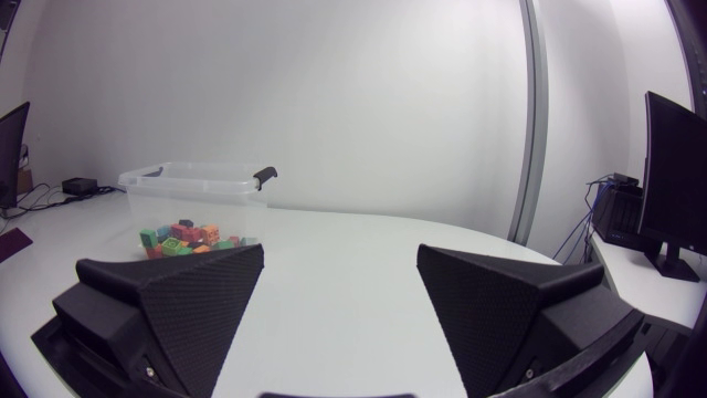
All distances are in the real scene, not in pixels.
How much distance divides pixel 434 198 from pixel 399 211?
0.131 meters

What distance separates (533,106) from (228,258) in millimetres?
782

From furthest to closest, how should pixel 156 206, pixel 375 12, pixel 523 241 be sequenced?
pixel 375 12
pixel 523 241
pixel 156 206

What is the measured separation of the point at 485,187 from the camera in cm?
81.4

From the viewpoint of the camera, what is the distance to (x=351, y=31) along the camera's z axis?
0.692 m

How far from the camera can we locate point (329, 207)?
0.818 m

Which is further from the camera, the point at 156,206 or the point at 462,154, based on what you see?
the point at 462,154

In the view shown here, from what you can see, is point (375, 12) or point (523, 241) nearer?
point (523, 241)

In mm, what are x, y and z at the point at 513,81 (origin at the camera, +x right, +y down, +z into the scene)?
(636, -394, 726)

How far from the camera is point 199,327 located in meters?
0.054

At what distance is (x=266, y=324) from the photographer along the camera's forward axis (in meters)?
0.294

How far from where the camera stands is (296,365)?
23.2 cm

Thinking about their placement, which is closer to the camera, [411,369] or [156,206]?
[411,369]

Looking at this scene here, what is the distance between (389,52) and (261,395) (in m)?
0.862

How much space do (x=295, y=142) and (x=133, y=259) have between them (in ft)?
1.873

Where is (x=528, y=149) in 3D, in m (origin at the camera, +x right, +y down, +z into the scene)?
(0.526, -0.104, 0.569)

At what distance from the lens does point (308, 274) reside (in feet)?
1.431

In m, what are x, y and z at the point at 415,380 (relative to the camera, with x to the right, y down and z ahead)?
(0.082, 0.219, 0.212)

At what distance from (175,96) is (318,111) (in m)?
0.541

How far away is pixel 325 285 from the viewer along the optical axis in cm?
40.5

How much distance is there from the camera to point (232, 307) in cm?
7.2

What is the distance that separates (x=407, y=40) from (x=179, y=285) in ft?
2.810

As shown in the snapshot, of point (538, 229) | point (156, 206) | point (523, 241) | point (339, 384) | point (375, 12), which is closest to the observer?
point (339, 384)
